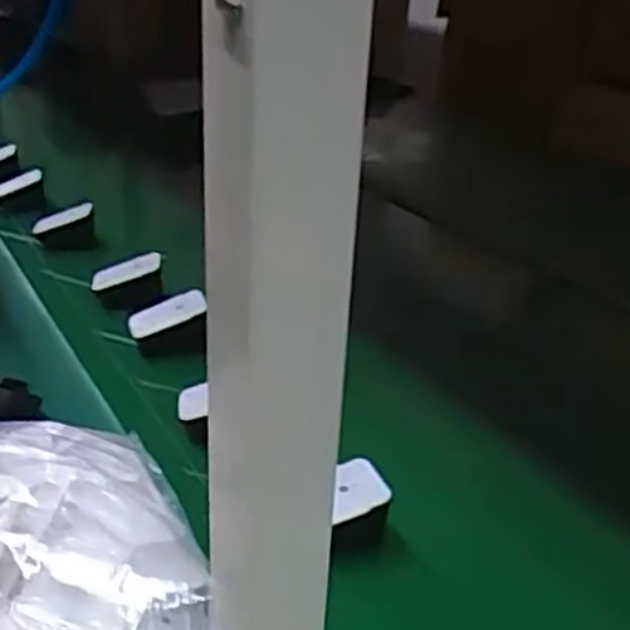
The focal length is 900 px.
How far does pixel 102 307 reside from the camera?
87.9 cm

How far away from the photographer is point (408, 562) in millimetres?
533

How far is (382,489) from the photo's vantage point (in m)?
0.528

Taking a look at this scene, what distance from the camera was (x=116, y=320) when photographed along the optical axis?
34.17 inches

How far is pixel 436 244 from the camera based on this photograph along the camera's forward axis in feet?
5.688

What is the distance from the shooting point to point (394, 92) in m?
1.826

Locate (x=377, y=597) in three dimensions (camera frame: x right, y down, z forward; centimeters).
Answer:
(3.6, 16.2, 50.2)

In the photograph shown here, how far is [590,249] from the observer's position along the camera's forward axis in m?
1.768

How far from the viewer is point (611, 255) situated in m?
1.705

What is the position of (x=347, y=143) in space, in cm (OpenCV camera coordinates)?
(2.1, -12.4, 72.1)

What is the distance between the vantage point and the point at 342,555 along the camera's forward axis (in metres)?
0.520
